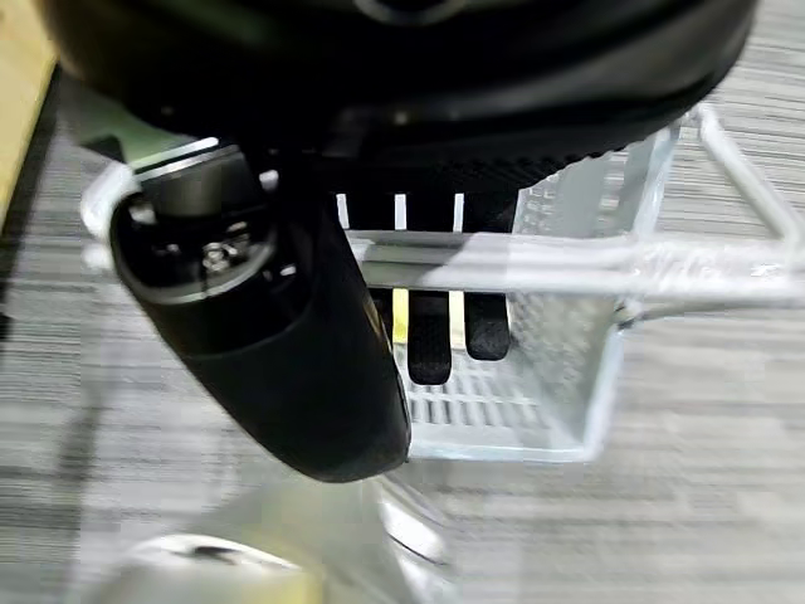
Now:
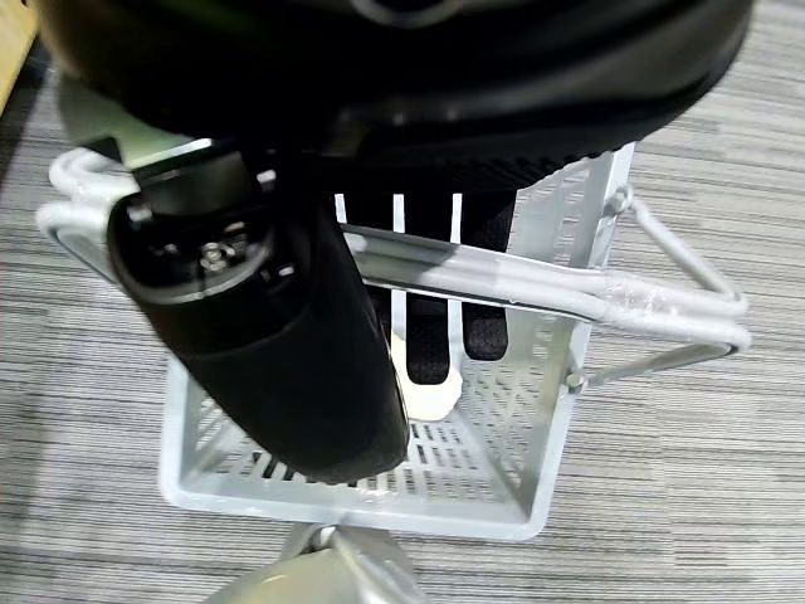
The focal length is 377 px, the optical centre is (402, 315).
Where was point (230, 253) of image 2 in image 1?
on the gripper
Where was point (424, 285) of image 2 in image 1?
moved
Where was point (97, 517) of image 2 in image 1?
[153, 474]
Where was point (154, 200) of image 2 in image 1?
on the gripper
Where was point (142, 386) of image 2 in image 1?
hidden
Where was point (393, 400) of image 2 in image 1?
on the gripper
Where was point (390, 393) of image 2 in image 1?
on the gripper
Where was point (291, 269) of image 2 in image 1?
on the gripper
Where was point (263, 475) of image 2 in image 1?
hidden
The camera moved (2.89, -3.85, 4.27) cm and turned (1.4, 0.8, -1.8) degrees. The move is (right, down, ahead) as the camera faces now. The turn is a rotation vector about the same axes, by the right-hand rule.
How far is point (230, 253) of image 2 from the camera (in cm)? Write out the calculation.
Same point in image 1: it moves with the camera, so can't triangulate
Depth ≈ 5.4 cm
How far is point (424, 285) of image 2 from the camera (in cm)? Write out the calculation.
Same point in image 1: it moved, so can't triangulate
Depth ≈ 10.3 cm
